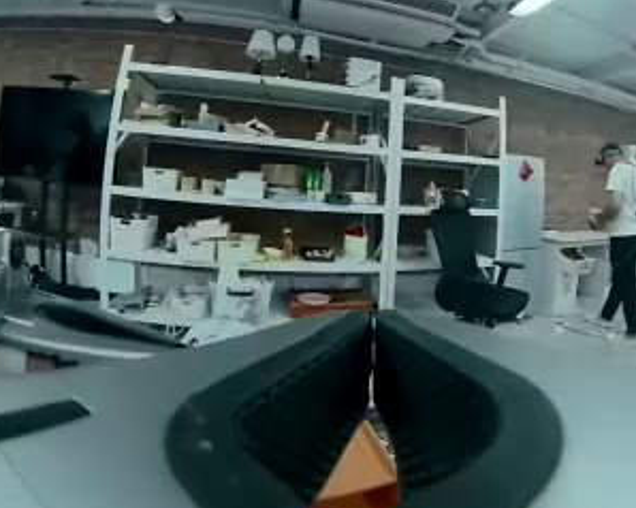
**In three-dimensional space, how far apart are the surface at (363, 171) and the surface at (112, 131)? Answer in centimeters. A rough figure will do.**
204 centimeters

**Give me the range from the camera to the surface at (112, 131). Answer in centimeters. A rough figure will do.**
196 centimeters

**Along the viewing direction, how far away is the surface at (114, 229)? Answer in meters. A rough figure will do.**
2.13 meters

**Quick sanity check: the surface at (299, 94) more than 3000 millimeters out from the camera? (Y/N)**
N

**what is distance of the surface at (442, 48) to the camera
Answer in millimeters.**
2543 millimeters

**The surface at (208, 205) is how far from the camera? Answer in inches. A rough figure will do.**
105 inches

